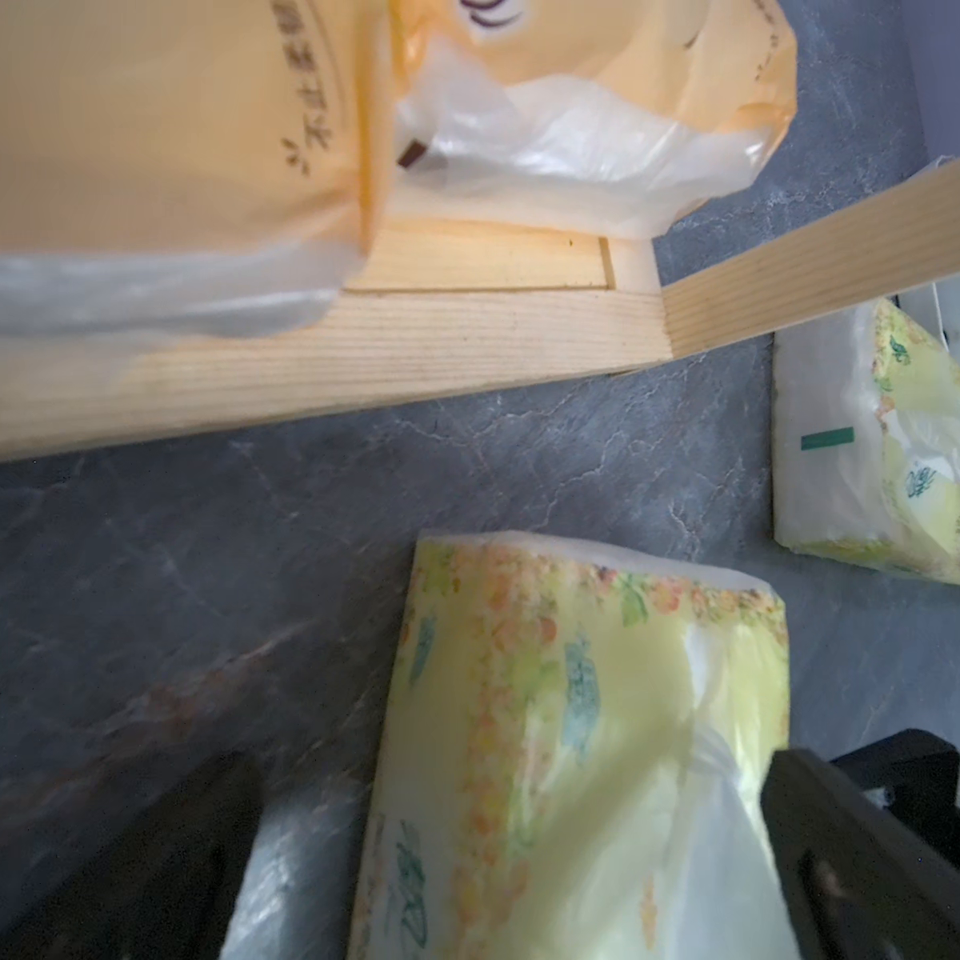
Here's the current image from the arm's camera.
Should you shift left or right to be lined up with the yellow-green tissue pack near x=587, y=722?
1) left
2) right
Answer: 2) right
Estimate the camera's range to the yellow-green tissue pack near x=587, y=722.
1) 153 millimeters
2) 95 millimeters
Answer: 2) 95 millimeters
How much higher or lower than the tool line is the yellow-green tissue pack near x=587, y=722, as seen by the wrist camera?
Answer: Up 9 millimeters.
